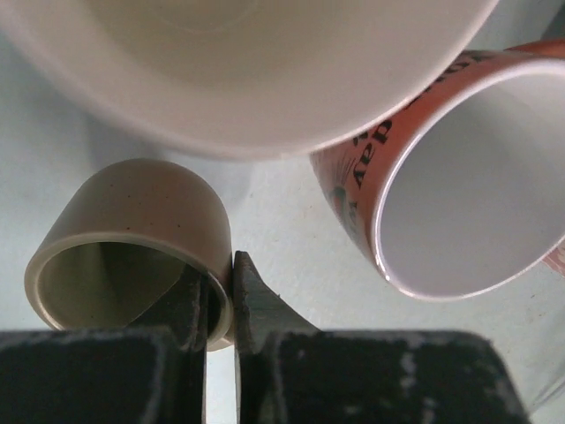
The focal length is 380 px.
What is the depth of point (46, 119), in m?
0.15
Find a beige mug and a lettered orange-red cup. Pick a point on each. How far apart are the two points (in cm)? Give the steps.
Beige mug: pixel (142, 224), depth ≈ 10.3 cm
Lettered orange-red cup: pixel (462, 187), depth ≈ 13.3 cm
Offset across the image ≈ 10.6 cm
Depth offset = 13.3 - 10.3 = 3.0 cm
Straight-line distance = √(offset across the image² + depth offset²) = √(10.6² + 3.0²) = 11.0 cm
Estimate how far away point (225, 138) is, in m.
0.06
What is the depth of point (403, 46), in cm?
6.7
